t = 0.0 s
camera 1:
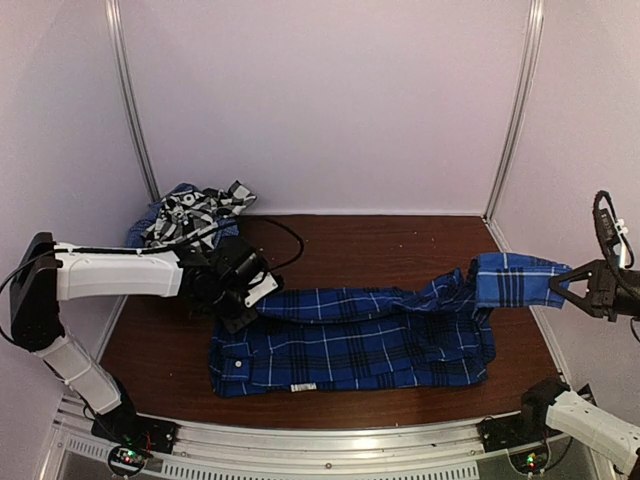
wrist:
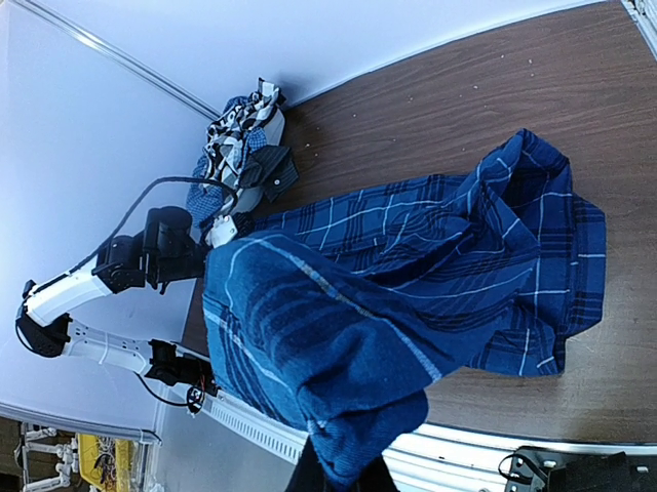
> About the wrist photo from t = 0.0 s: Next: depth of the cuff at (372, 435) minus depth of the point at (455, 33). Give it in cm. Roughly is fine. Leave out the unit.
-54
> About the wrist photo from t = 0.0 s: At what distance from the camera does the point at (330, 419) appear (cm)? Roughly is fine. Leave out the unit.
8
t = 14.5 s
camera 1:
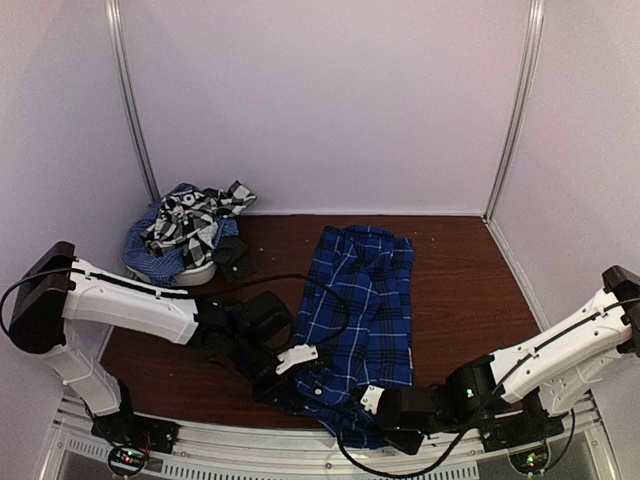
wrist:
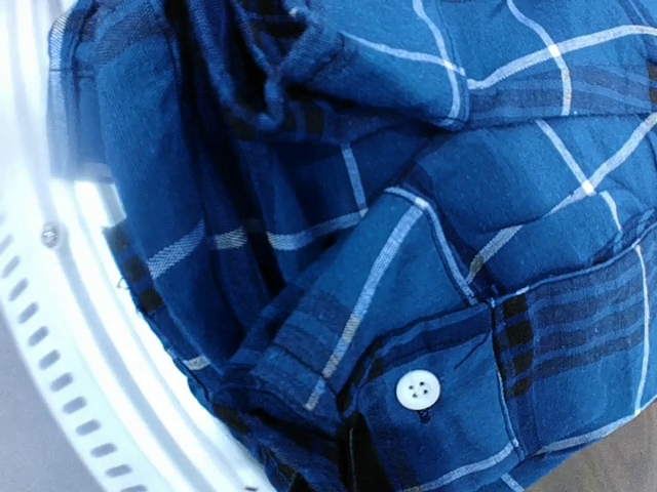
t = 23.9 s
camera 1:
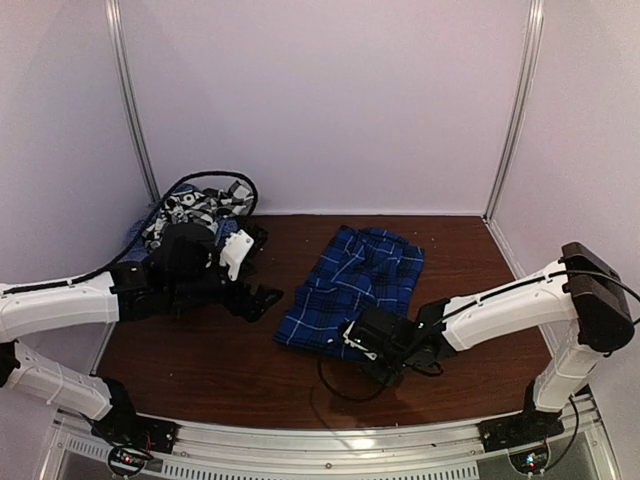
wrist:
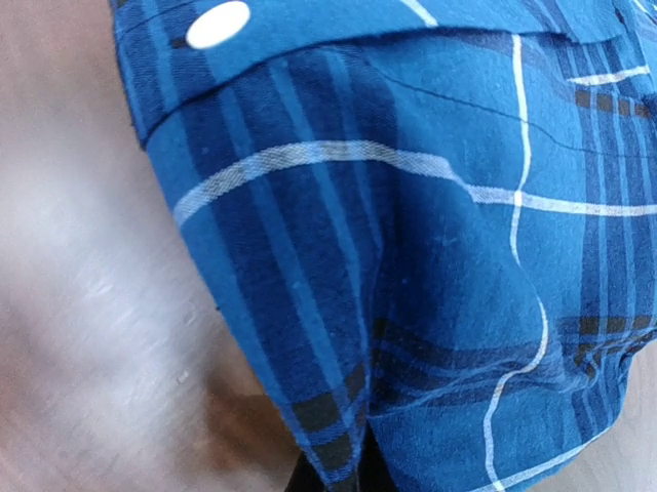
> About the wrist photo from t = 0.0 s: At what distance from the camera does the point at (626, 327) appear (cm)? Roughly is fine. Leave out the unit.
28
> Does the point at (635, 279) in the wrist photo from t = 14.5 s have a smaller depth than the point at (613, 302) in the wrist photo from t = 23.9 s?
yes
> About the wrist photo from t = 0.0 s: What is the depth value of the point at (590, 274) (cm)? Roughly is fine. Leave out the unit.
32
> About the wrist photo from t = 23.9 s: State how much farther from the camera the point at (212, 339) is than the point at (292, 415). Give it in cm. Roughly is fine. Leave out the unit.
3
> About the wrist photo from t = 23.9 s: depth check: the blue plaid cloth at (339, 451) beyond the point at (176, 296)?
no
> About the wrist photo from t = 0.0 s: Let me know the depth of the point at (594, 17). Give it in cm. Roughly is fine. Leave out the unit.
40
